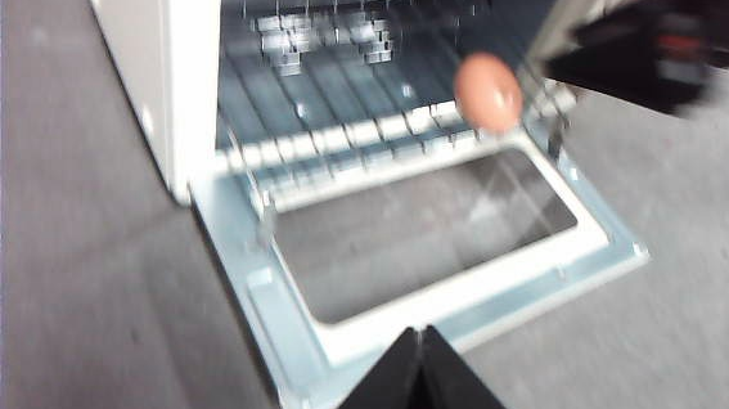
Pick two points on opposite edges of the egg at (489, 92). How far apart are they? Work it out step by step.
Actual size ≈ 4.9 cm
Endpoints: (455, 92), (522, 92)
Size in pixels = 522 - 455 = 67 px
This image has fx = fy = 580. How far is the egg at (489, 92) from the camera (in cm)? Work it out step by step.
Depth = focal length * actual size / size in pixels = 580 * 4.9 / 67 = 42.4 cm
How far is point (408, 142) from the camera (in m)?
0.46
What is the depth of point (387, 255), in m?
0.42
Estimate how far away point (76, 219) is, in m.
0.37
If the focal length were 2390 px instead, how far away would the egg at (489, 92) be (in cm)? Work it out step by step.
Depth = focal length * actual size / size in pixels = 2390 * 4.9 / 67 = 174.8 cm
